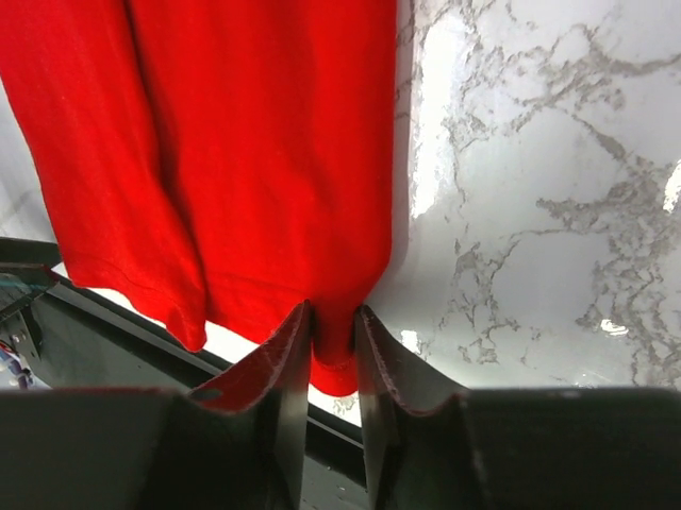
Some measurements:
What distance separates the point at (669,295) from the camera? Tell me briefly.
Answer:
The z-distance from the camera to the point at (669,295) is 3.8in.
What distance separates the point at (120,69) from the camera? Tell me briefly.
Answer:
The z-distance from the camera to the point at (120,69) is 6.2in.
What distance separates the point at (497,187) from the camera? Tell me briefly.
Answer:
The z-distance from the camera to the point at (497,187) is 4.3in.
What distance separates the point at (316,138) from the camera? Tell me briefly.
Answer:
The z-distance from the camera to the point at (316,138) is 5.0in.
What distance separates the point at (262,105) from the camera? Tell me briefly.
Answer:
The z-distance from the camera to the point at (262,105) is 5.2in.
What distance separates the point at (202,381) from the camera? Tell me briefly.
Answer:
The z-distance from the camera to the point at (202,381) is 9.6in.
